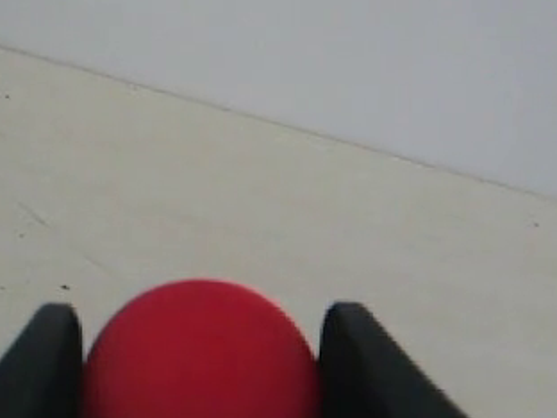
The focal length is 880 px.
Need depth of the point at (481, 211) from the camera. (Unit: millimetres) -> The point at (481, 211) has a depth from the camera of 539 millimetres.
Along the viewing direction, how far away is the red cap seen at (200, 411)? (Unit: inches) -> The red cap seen at (200, 411) sits 4.2 inches from the camera.
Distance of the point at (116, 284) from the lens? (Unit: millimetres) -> Relative to the camera, the point at (116, 284) sits at a depth of 393 millimetres.
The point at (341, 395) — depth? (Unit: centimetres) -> From where the picture was taken, the point at (341, 395) is about 10.9 centimetres away.
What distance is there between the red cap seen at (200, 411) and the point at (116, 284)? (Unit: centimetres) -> The 3D distance between the red cap seen at (200, 411) and the point at (116, 284) comes to 29.4 centimetres.
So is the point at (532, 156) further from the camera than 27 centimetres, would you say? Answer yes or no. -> yes
